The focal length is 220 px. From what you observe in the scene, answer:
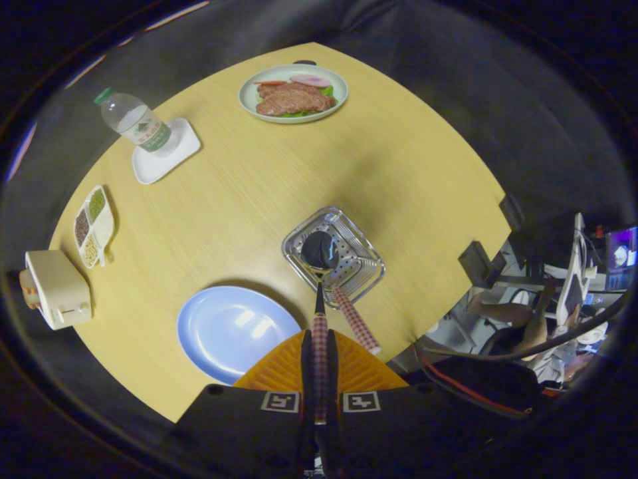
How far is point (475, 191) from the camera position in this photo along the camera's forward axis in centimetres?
35.6

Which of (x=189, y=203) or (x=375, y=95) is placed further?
(x=375, y=95)

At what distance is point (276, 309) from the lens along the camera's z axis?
293 mm

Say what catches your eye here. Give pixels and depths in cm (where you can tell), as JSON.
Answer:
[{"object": "wire cutlery holder", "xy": [359, 249]}, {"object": "water bottle", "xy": [136, 123]}, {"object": "spoon", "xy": [319, 313]}, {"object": "white tray", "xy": [169, 161], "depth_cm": 29.8}, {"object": "cream toaster", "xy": [56, 289]}, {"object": "wooden table", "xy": [266, 193], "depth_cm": 32.0}]

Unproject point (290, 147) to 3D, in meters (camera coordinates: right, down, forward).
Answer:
(-0.049, -0.176, 0.331)

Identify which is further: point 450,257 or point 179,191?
point 450,257

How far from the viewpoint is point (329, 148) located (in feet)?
1.104

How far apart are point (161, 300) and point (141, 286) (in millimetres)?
51

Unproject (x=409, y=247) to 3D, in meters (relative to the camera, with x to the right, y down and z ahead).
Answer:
(0.145, 0.013, 0.331)

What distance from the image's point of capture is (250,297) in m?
0.290

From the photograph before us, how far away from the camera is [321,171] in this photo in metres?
0.331

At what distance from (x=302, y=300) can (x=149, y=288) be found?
27.0 cm

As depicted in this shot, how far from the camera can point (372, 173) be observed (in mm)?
338

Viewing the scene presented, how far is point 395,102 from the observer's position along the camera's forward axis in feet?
1.199

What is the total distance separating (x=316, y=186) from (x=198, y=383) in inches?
18.26

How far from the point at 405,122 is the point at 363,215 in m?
0.260

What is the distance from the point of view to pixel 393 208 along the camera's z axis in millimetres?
335
